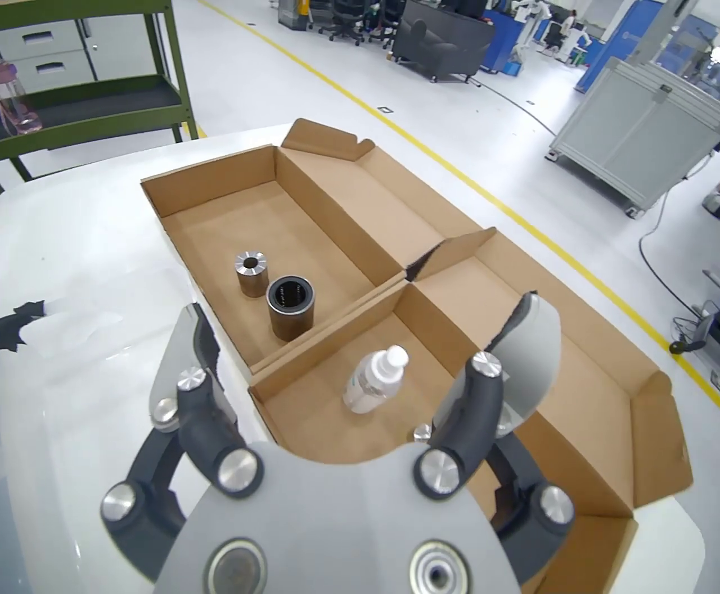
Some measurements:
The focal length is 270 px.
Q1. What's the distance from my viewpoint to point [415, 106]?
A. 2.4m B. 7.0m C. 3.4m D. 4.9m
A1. A

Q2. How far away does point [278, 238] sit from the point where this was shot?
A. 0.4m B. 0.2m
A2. A

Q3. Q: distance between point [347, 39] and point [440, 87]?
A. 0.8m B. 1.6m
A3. B

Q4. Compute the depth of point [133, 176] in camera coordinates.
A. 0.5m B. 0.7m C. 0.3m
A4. A

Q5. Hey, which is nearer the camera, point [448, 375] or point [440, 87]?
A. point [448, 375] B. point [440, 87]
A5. A

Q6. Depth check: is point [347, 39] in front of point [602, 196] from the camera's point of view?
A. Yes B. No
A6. B

